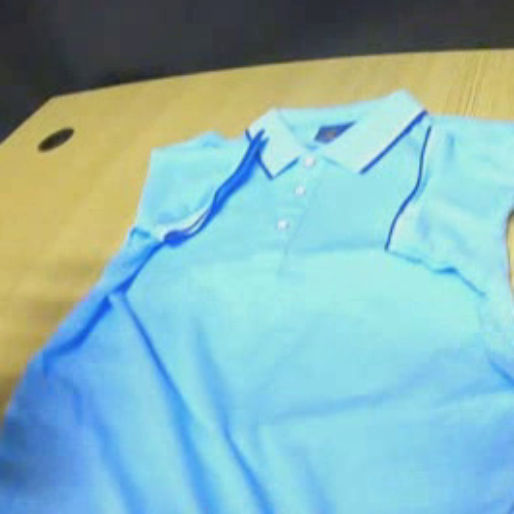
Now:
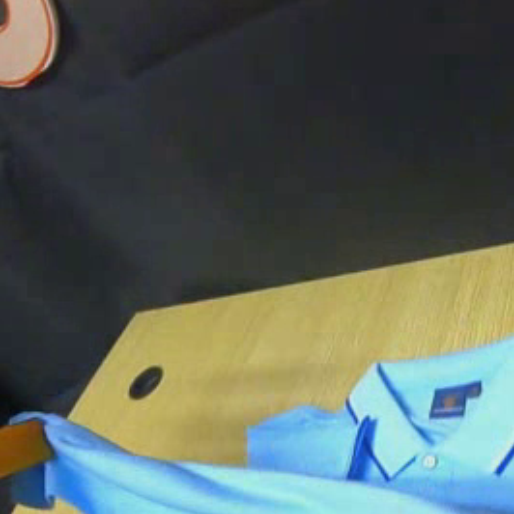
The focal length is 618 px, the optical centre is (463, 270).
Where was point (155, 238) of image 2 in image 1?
[103, 23]
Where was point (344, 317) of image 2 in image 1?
[245, 96]
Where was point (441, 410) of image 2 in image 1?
[322, 137]
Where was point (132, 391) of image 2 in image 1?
[41, 146]
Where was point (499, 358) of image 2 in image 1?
[374, 108]
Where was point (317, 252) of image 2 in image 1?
[237, 48]
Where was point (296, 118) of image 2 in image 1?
out of view
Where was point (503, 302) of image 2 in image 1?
[382, 91]
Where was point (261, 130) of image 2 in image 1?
out of view
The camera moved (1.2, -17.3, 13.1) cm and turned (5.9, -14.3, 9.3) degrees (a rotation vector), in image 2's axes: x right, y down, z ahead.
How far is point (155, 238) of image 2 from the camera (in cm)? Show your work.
Match in image 1: (103, 23)
Lens distortion: too large to triangulate
Estimated depth ≈ 60.6 cm
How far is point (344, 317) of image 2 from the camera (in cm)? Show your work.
Match in image 1: (245, 96)
Lens distortion: too large to triangulate
Estimated depth ≈ 57.6 cm
